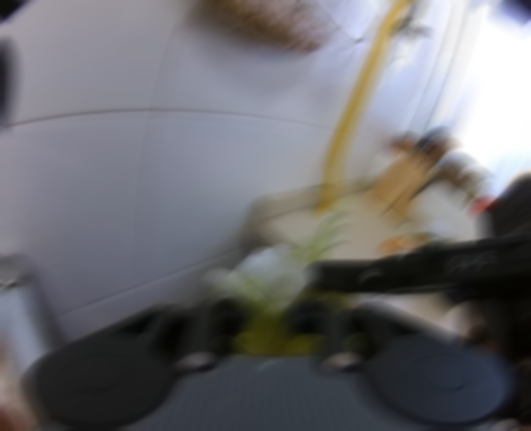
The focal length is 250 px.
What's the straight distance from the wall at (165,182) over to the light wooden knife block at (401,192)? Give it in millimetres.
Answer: 672 millimetres
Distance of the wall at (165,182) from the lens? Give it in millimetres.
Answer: 266 millimetres
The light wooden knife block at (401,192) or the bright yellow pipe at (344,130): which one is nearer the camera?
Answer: the bright yellow pipe
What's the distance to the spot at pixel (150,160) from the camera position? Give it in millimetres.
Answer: 232 millimetres
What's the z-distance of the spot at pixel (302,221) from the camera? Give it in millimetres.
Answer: 487 millimetres
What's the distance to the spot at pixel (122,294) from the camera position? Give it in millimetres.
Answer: 308 millimetres
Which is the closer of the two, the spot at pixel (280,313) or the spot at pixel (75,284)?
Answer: the spot at pixel (280,313)
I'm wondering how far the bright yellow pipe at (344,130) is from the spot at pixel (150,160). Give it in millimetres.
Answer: 395 millimetres
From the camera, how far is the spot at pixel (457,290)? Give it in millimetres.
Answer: 120 millimetres
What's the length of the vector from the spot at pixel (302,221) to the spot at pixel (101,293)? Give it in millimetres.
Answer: 377 millimetres
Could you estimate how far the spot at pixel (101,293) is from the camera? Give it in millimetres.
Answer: 275 millimetres
